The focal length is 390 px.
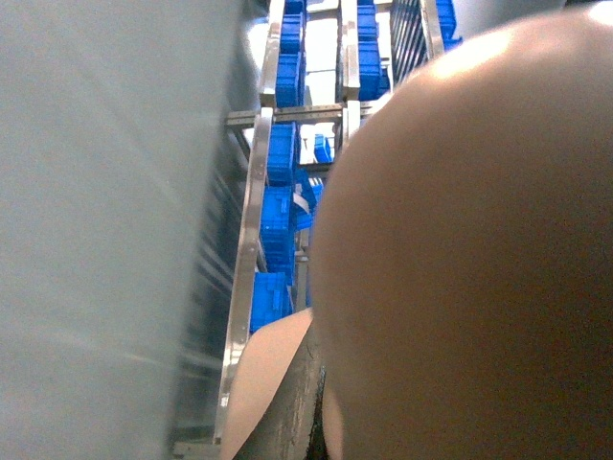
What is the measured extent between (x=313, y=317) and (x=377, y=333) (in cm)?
1.7

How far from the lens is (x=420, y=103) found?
0.07 meters

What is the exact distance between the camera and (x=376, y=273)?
66 mm

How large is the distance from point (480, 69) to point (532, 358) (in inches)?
1.80

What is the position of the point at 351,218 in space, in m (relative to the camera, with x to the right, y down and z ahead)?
(0.007, -0.004, 0.071)

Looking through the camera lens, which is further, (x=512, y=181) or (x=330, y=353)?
(x=330, y=353)

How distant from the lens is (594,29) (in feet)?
0.19

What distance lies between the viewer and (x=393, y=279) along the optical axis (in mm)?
64

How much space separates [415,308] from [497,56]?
1.68 inches

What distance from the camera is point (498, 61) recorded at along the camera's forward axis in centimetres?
6.0

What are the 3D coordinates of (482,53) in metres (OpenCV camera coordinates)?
(0.028, -0.031, 0.063)

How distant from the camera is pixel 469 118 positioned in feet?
0.20

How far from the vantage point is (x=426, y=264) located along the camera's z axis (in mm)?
61

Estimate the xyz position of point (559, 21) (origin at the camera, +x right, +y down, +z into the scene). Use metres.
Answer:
(0.039, -0.035, 0.061)

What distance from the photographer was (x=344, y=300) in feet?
0.23

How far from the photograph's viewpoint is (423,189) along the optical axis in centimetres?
6.2

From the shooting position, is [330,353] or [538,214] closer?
[538,214]

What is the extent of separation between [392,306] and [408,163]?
24mm
